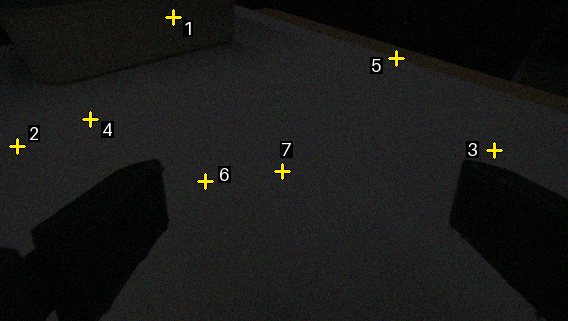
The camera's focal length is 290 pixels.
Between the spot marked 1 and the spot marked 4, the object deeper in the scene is the spot marked 1.
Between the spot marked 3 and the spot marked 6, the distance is 23.5 cm.
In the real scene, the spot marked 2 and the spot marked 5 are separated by 41.4 cm, point to point.
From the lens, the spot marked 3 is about 24.2 cm away.
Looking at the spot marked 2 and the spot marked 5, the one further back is the spot marked 5.
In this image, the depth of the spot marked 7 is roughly 21.2 cm.
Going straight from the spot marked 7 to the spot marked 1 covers 25.2 cm.
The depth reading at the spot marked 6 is 20.3 cm.
